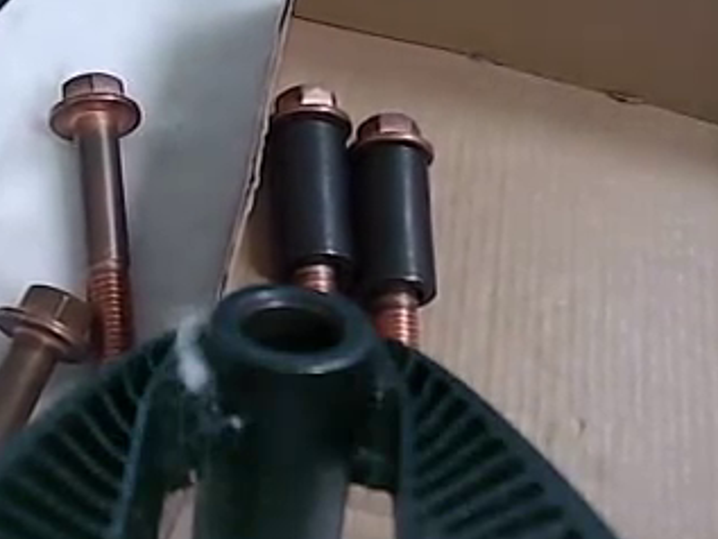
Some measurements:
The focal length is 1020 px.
nearer item, the surface at (250, 268) vs the surface at (546, 508)	The surface at (546, 508).
deeper object, the surface at (682, 80) vs the surface at (492, 377)	The surface at (682, 80).
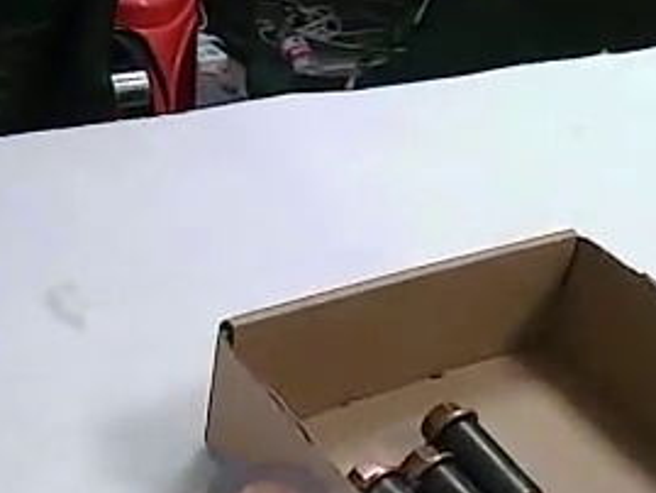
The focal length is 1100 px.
nearer item, the surface at (571, 71) vs the surface at (71, 67)	The surface at (571, 71).
deeper object, the surface at (71, 28) vs the surface at (557, 372)	The surface at (71, 28).
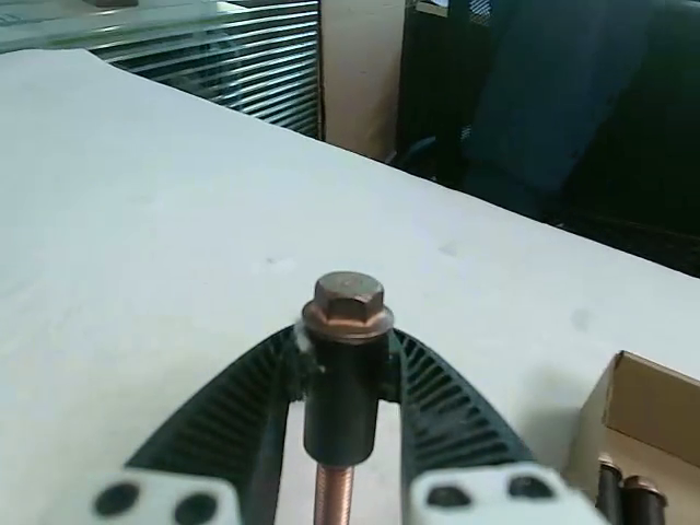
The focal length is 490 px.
nearer item, the surface at (78, 104) vs the matt black sleeve at (341, 410)	The matt black sleeve at (341, 410).
deeper object, the surface at (373, 409) vs the surface at (240, 33)	The surface at (240, 33).
